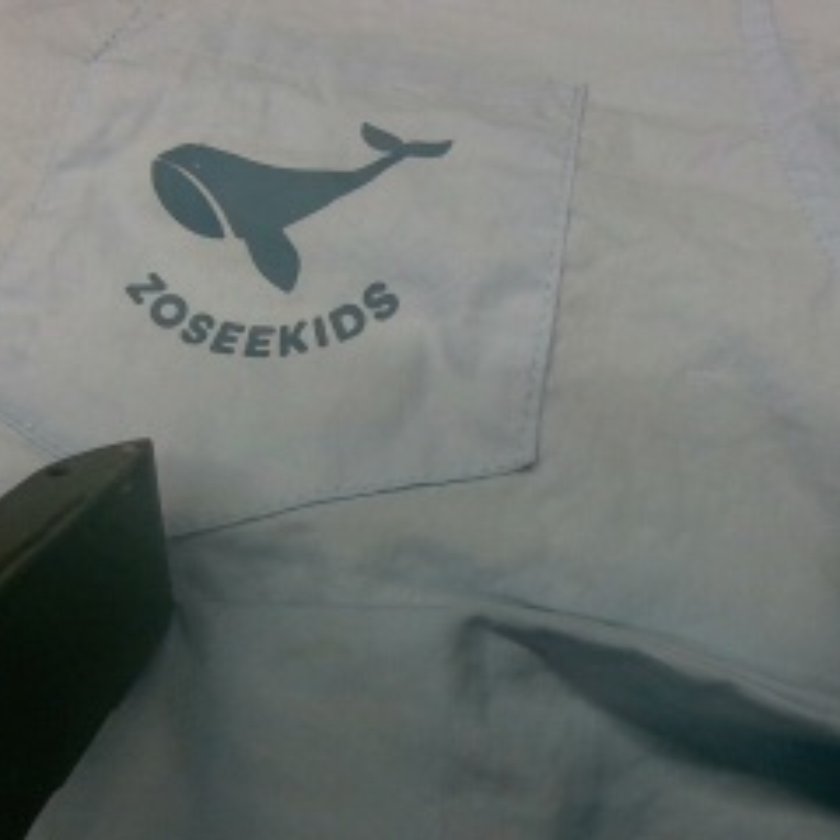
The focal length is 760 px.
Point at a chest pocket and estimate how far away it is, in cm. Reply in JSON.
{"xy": [271, 302], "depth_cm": 11.6}
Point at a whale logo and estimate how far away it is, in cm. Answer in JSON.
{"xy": [232, 197], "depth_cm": 12.6}
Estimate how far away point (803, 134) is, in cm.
13.4
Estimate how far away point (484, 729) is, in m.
0.08
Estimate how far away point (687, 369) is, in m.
0.11
